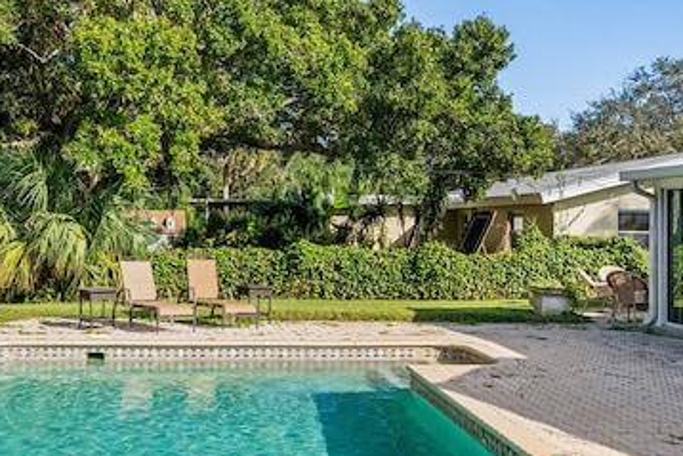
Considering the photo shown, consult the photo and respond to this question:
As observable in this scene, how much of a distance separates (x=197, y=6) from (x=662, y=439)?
12.8 m

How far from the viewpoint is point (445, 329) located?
14320 millimetres

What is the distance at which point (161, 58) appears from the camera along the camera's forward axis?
1554cm

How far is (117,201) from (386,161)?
234 inches

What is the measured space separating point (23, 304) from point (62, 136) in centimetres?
457

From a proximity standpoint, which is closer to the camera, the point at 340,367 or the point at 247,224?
the point at 340,367

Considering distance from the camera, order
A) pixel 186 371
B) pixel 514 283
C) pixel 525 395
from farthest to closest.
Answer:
pixel 514 283
pixel 186 371
pixel 525 395

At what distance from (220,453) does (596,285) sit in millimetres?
12654

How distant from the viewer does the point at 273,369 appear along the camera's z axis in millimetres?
11609

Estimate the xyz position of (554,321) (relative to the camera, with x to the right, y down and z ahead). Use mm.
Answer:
(3767, 1691, 15550)

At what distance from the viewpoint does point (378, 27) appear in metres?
19.7

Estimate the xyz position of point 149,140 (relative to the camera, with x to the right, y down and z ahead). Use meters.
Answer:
(-3.57, -1.64, 15.46)

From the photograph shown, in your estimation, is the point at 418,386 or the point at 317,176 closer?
the point at 418,386

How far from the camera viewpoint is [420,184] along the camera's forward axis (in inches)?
761

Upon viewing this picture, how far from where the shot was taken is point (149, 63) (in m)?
15.5

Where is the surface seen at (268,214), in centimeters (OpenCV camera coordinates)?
(-218, -39, 2476)

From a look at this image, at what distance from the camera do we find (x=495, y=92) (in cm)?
2007

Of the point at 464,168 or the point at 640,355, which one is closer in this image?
the point at 640,355

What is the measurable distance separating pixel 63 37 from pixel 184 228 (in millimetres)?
10512

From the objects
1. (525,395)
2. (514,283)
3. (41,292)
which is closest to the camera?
(525,395)

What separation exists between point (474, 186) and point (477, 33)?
3506 mm

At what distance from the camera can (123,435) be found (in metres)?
7.83

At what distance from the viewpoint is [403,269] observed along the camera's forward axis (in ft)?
61.7
